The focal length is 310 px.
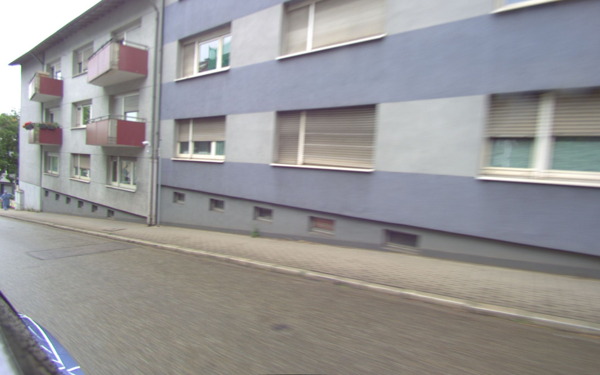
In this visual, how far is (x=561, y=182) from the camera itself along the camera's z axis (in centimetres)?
484

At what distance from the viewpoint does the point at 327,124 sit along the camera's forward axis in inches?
302

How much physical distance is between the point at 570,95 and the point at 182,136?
10.6m

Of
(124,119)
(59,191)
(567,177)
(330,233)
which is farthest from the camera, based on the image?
(59,191)

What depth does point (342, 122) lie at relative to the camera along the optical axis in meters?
7.42

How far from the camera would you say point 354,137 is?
23.7 feet

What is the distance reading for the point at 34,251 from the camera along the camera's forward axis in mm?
8234

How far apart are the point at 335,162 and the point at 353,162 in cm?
50

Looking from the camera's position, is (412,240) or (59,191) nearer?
(412,240)

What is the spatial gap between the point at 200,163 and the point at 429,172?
731 centimetres

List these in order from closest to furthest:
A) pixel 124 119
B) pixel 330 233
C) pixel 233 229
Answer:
pixel 330 233
pixel 233 229
pixel 124 119

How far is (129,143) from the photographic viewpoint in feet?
40.2

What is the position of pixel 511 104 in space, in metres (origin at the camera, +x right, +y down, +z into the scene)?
(3.72, -1.37, 5.38)

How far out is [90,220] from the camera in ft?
51.7

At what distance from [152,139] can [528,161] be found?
11.7m

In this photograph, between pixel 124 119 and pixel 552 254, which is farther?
pixel 124 119

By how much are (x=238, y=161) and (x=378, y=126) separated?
442 cm

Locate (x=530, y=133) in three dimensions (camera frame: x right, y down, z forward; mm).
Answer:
(3994, -879, 5290)

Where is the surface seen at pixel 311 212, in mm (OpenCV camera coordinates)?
(408, 647, 7793)

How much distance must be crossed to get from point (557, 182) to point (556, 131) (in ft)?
2.69

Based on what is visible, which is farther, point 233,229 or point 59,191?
point 59,191

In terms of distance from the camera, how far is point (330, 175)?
24.2 feet

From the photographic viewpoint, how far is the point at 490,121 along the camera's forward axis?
5530mm
